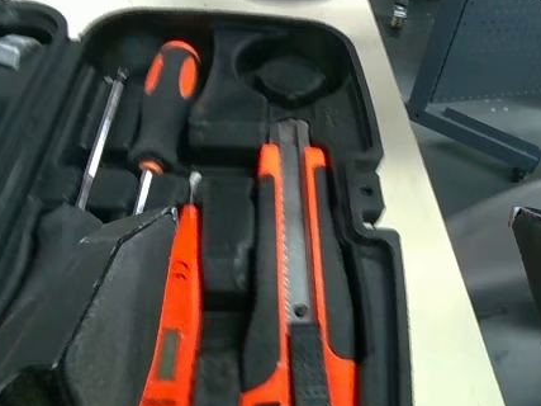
(1) Which one is closer up, the surface at x=293, y=275 or the surface at x=96, y=71?
Solution: That's the surface at x=293, y=275.
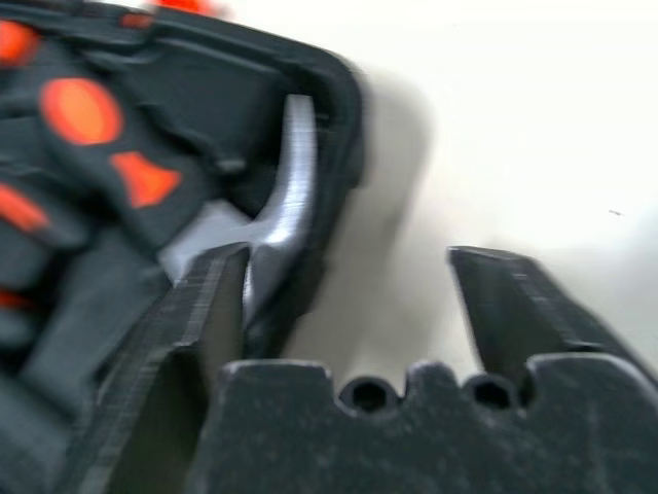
(2) Which one is closer up, the surface at x=129, y=40 or the surface at x=314, y=149?
Solution: That's the surface at x=314, y=149.
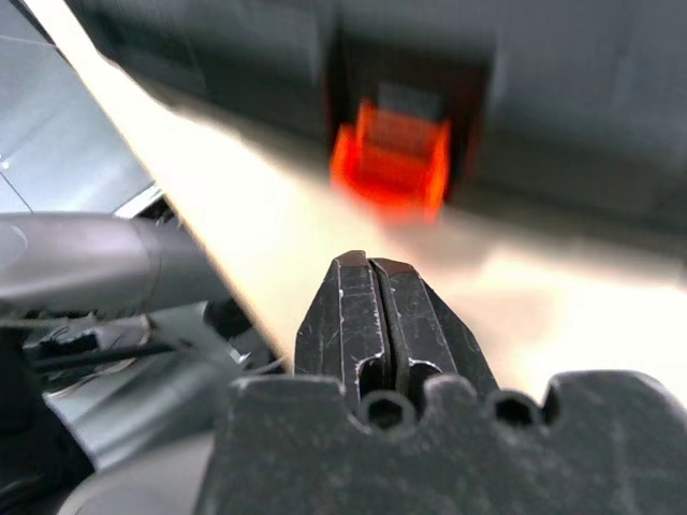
(3) Which one is closer up, the surface at x=361, y=380 or the surface at x=117, y=33?
Solution: That's the surface at x=361, y=380.
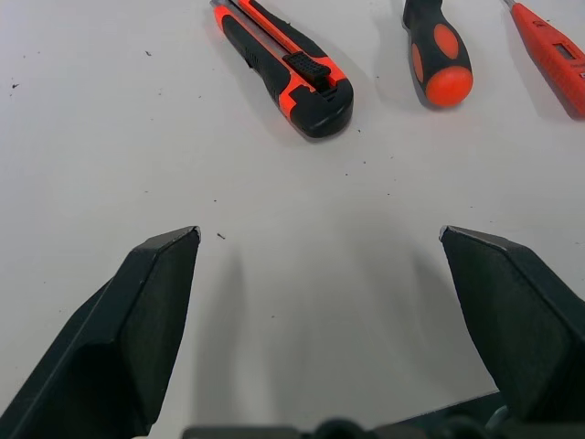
(4) Which one is closer up, the surface at x=540, y=38 or the surface at x=315, y=227?
Solution: That's the surface at x=315, y=227.
